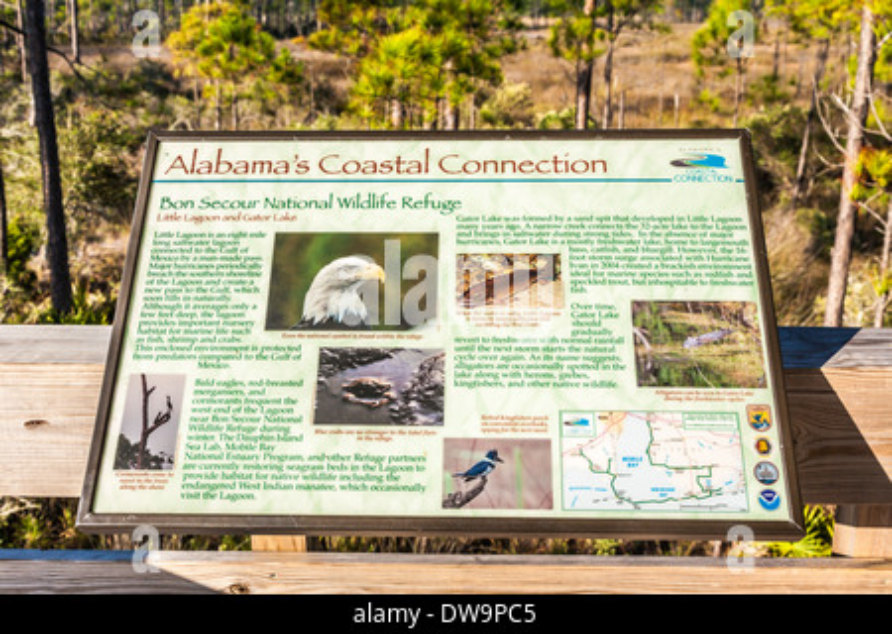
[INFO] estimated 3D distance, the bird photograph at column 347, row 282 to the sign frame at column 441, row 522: 0.38 m
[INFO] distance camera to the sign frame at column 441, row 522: 1.24 m
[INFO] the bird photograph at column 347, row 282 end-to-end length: 0.25 m
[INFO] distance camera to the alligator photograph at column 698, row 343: 1.31 m
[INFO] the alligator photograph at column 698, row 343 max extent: 0.19 m
